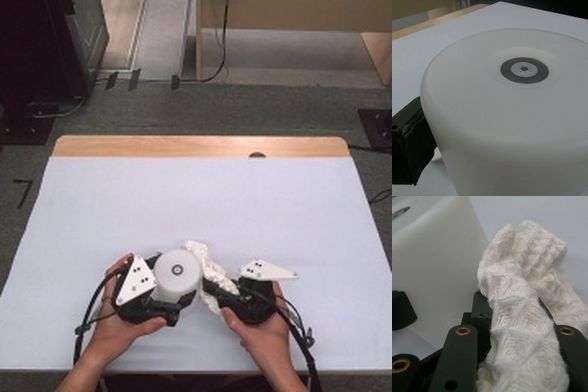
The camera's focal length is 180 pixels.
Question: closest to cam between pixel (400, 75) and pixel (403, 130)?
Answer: Looks like pixel (403, 130).

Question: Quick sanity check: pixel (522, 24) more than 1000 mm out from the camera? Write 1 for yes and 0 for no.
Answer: 0

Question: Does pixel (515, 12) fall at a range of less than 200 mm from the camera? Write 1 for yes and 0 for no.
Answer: 0

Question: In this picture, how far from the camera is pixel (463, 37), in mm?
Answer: It's roughly 378 mm from the lens.

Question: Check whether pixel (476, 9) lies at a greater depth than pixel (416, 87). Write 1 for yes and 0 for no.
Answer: 1

